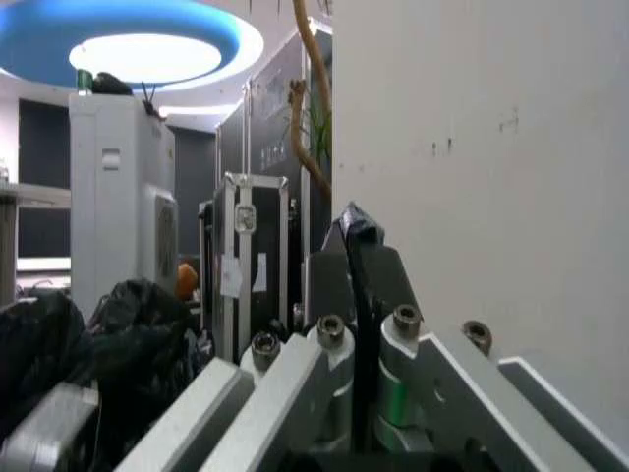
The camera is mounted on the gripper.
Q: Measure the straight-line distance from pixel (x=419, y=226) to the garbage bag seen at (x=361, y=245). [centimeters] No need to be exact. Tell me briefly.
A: Close to 48 centimetres.
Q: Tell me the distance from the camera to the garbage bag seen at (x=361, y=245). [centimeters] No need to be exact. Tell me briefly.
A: Roughly 12 centimetres.
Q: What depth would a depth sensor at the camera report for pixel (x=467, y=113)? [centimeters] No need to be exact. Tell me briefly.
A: Depth: 49 centimetres.
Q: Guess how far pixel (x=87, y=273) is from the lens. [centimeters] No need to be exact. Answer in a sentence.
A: I'd estimate 140 centimetres.
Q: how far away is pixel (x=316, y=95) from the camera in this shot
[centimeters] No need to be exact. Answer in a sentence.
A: I'd estimate 141 centimetres.
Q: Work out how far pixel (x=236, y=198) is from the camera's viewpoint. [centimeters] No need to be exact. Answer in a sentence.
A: I'd estimate 116 centimetres.
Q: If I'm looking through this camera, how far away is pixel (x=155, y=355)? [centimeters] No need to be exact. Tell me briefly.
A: Close to 84 centimetres.
